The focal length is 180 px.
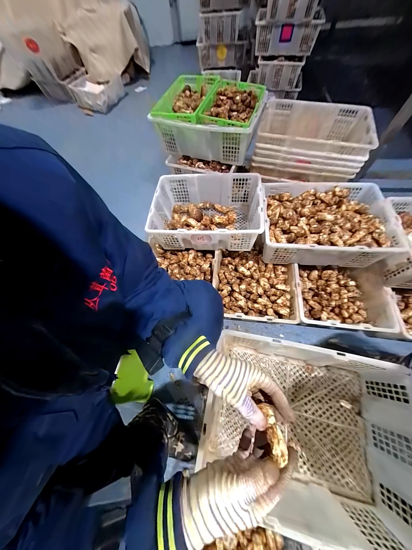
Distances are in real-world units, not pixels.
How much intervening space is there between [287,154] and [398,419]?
39.24 inches

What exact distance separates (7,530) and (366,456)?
2.502ft

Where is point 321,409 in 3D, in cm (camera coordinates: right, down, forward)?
(35.7, 41.6, 54.5)

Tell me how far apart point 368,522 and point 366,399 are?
0.257m

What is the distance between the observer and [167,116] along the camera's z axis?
74.8 cm

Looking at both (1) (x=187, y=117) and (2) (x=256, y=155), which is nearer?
(1) (x=187, y=117)

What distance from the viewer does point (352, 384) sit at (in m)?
0.562

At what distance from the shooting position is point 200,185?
89.9cm

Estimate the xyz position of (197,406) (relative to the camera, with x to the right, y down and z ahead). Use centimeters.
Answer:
(-3.3, 54.5, 73.2)

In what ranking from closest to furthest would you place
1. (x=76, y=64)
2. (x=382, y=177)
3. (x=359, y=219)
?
(x=359, y=219)
(x=382, y=177)
(x=76, y=64)

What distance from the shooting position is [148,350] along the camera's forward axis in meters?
0.311

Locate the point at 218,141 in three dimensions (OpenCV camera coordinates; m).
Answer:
(0.055, -0.567, 0.748)

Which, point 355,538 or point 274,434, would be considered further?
point 355,538

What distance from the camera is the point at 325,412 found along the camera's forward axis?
21.23 inches

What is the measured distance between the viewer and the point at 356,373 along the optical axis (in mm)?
577

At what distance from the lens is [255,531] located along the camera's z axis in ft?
1.706

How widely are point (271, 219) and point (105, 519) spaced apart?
2.698 feet

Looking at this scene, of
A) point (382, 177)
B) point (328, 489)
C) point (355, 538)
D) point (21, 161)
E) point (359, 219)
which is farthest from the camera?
point (382, 177)

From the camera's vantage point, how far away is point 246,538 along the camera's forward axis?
523 millimetres

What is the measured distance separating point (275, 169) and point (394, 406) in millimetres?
987

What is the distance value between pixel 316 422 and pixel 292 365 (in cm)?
16.2

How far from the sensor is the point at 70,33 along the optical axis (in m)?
1.482
